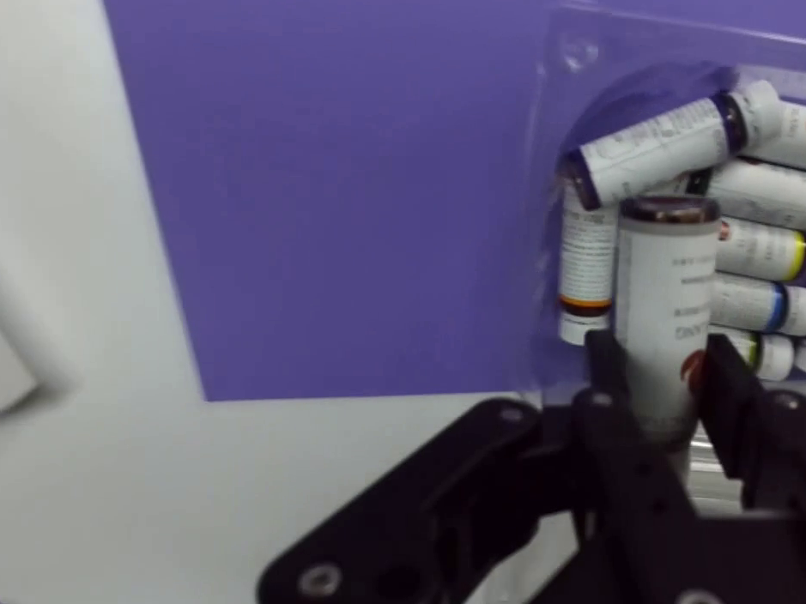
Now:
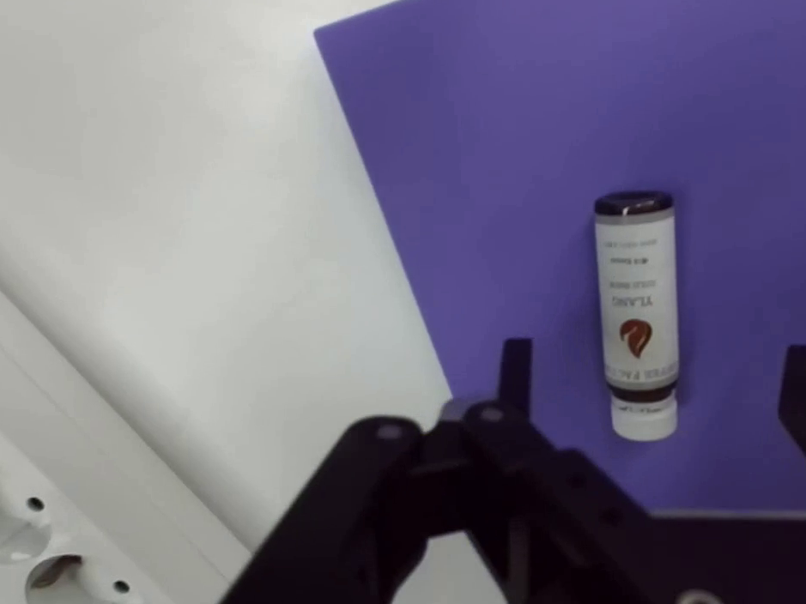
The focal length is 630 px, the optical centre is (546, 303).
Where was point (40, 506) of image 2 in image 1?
out of view
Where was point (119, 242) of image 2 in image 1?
out of view
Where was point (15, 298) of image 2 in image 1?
out of view
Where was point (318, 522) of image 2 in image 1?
on the gripper
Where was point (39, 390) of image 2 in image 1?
out of view
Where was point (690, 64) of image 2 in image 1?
out of view
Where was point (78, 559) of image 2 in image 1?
out of view
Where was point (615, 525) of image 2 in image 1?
on the gripper
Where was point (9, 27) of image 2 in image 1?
out of view
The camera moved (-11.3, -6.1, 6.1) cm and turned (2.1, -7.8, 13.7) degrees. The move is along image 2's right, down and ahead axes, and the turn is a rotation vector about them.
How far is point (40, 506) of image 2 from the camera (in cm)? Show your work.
Match in image 1: out of view, so can't triangulate
Depth by eye ≈ 22.1 cm
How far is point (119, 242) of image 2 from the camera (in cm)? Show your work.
Match in image 1: out of view, so can't triangulate
Depth by eye ≈ 21.1 cm
